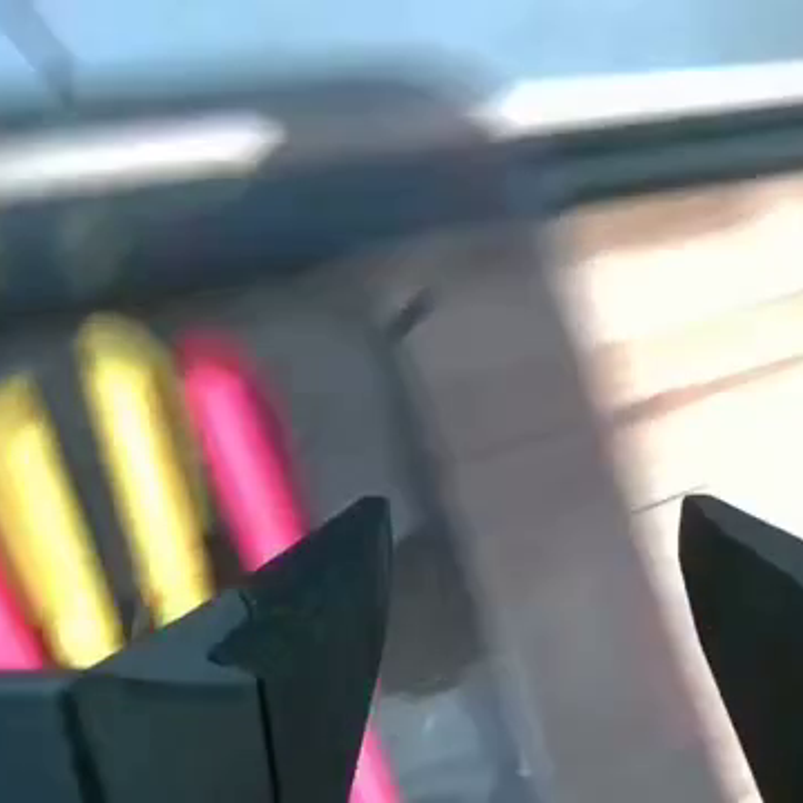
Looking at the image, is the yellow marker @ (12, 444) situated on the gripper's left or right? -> Left
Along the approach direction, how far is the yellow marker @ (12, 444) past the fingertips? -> 2in
